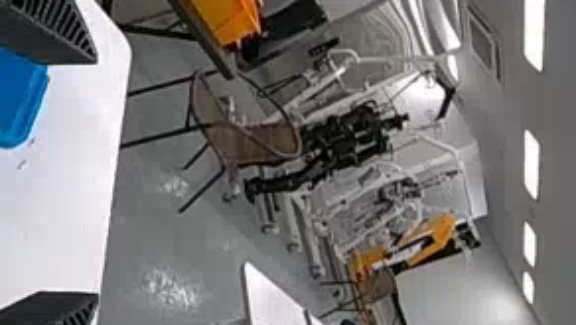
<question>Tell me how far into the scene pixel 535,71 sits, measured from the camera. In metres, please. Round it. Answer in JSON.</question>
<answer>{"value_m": 4.30}</answer>
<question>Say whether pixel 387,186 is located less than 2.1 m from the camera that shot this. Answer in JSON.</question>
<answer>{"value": false}</answer>
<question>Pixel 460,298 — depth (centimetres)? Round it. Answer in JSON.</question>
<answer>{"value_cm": 897}</answer>
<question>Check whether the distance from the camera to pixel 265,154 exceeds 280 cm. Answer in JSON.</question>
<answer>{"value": false}</answer>
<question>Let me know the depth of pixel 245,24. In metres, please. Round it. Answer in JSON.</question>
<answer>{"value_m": 1.50}</answer>
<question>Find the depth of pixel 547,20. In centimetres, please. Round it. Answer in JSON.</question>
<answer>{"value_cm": 370}</answer>
